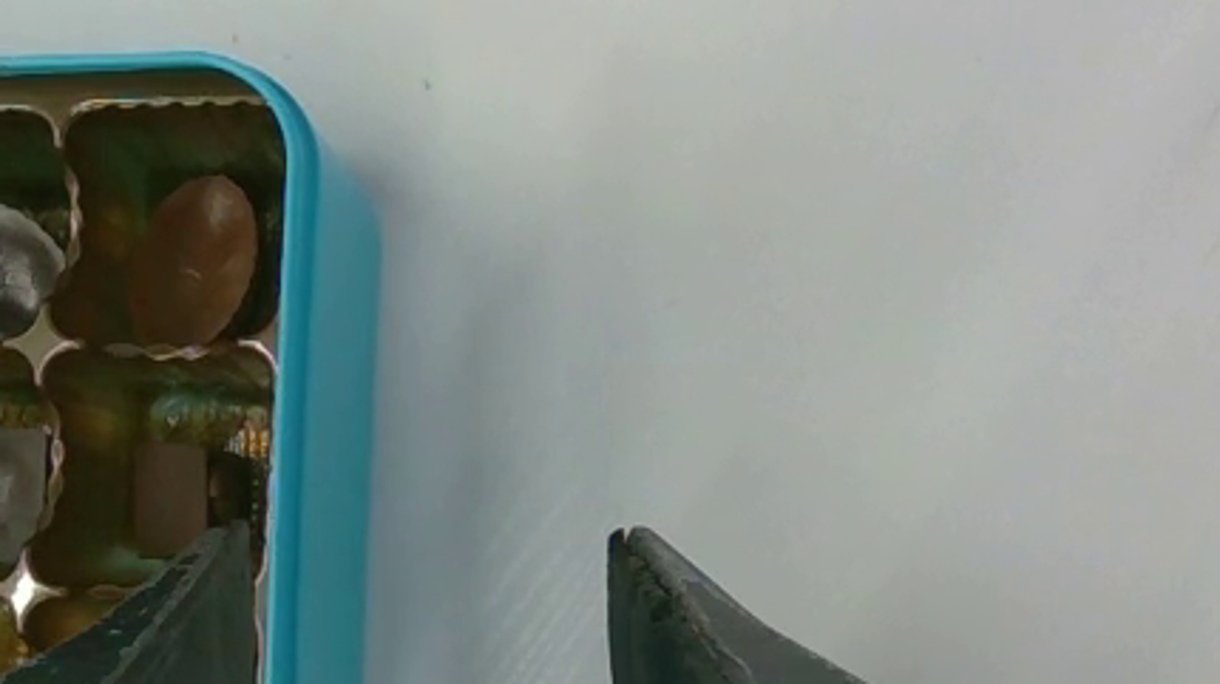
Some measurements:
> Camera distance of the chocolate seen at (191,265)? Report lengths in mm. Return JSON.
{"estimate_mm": 236}
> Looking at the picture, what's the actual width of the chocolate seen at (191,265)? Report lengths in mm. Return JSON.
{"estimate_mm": 25}
